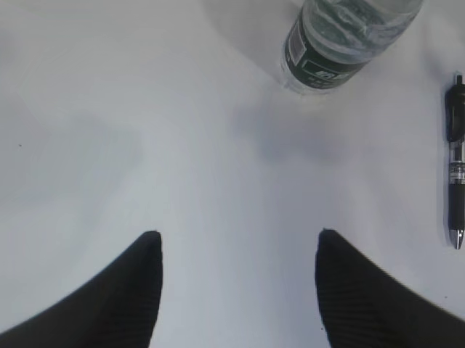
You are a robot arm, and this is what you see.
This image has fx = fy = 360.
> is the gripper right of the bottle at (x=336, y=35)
No.
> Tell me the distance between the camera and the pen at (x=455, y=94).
Approx. 29.1 cm.
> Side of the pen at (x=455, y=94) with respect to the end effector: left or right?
Right.
